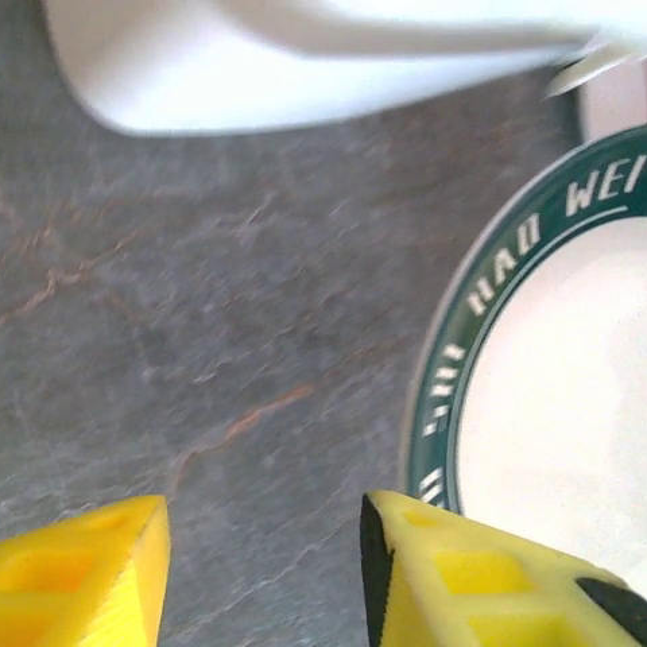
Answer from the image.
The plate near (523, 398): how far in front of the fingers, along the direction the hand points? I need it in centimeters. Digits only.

7.0

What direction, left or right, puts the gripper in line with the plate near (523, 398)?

right

